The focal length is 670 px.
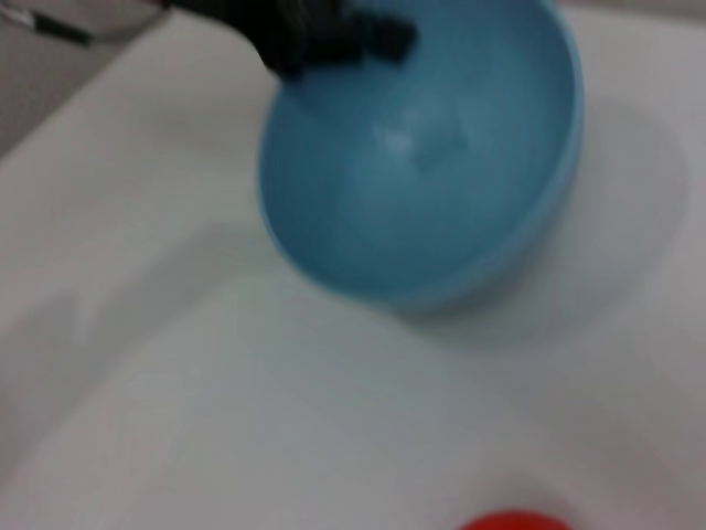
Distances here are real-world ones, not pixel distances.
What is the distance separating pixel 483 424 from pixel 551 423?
0.106 ft

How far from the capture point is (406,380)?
361mm

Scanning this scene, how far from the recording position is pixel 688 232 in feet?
1.14

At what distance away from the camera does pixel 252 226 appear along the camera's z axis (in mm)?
465

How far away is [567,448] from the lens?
31.5 centimetres

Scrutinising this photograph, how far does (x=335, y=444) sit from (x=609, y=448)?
137 mm

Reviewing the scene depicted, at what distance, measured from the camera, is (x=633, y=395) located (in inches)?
12.43

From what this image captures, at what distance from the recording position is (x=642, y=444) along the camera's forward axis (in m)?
0.30

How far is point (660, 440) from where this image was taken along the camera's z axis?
303 millimetres

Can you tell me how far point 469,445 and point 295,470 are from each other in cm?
9.6

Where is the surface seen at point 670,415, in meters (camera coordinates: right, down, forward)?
(0.141, 0.068, 0.306)

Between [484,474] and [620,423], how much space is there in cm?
6.7

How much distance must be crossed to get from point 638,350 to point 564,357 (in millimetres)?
34

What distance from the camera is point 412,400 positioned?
1.162ft

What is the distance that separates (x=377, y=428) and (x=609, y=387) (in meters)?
0.12

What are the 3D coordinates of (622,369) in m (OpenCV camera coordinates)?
(0.126, 0.049, 0.323)

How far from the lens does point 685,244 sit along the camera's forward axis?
0.34 m

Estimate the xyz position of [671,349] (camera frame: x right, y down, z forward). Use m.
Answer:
(0.148, 0.039, 0.321)
